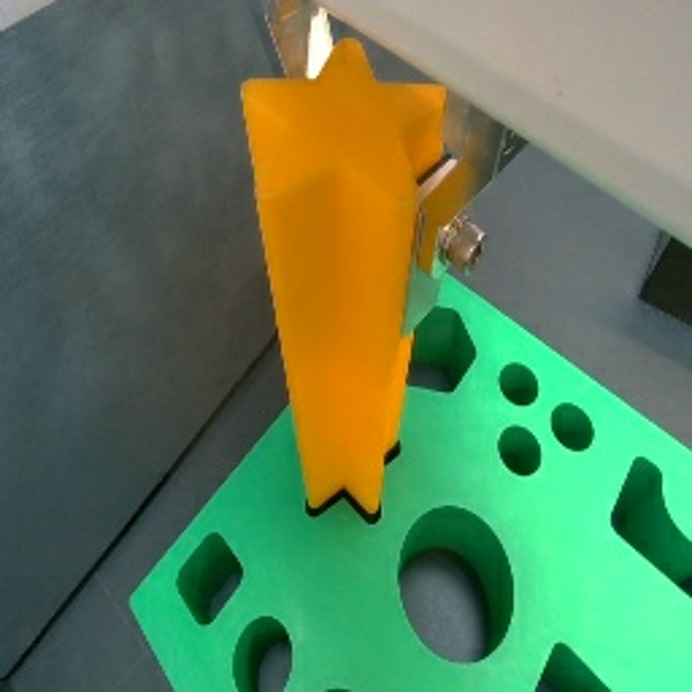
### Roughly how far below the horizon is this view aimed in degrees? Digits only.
52

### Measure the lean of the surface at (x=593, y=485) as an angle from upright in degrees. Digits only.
89

